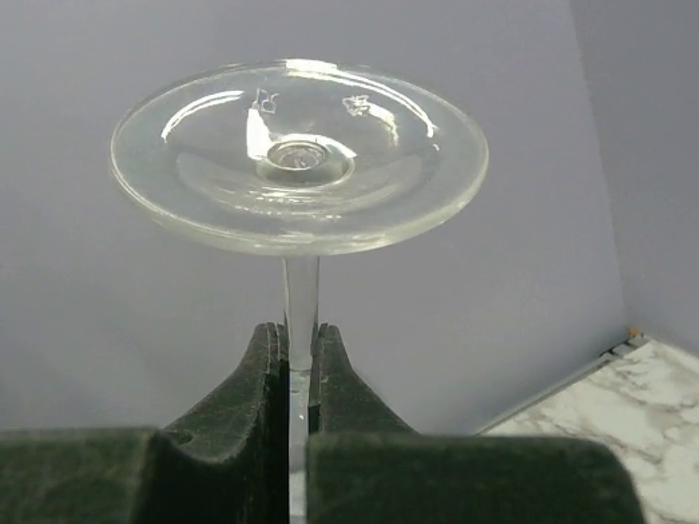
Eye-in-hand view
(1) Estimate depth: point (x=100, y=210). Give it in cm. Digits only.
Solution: 52.8
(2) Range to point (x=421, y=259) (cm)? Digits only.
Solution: 68.0
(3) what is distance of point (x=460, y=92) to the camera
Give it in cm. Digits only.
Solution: 63.6
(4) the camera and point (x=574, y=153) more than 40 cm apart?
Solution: Yep
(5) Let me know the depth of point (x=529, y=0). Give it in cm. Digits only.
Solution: 63.4
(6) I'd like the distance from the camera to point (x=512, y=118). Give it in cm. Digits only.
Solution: 67.0
